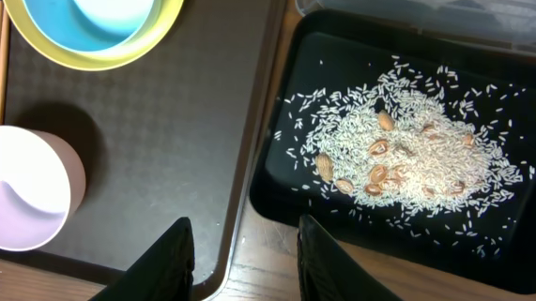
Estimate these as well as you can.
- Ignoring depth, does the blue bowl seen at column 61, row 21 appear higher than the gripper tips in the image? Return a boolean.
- True.
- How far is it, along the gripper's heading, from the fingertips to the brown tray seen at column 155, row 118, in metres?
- Roughly 0.215 m ahead of the tips.
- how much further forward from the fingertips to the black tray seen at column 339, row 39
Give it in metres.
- Still 0.225 m.
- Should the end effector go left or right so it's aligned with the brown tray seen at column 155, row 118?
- I'd say left.
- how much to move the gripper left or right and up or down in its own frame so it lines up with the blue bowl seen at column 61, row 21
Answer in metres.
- Aligning the claw with the blue bowl seen at column 61, row 21 in the gripper frame takes 0.168 m left and 0.047 m up.
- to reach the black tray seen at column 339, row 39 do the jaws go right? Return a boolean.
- true
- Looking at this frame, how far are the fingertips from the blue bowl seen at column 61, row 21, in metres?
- That's about 0.287 m.
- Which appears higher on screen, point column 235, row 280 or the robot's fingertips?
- The robot's fingertips are higher in the photo.
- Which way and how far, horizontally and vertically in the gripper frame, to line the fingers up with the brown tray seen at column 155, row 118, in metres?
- It's 0.087 m left and 0.047 m down in the gripper's frame.
